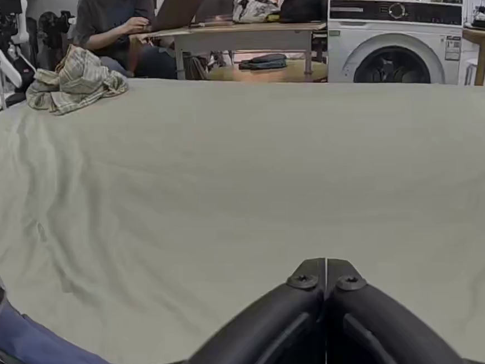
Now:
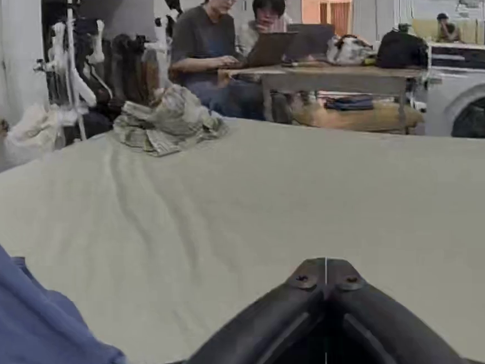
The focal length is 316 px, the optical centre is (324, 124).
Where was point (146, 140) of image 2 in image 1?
[51, 102]
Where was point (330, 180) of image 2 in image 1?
[203, 120]
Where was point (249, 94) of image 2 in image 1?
[166, 61]
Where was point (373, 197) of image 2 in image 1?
[235, 130]
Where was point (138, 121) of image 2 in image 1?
[45, 86]
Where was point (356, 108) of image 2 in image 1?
[269, 66]
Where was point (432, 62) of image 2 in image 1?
[331, 15]
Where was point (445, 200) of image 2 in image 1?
[305, 131]
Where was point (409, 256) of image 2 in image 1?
[247, 174]
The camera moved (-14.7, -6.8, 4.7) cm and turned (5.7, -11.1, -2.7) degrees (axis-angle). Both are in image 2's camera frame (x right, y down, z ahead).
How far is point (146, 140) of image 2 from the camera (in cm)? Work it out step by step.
In image 1: (51, 102)
Lens distortion: too large to triangulate
Depth ≈ 80.2 cm
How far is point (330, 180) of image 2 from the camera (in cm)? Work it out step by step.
In image 1: (203, 120)
Lens distortion: too large to triangulate
Depth ≈ 65.3 cm
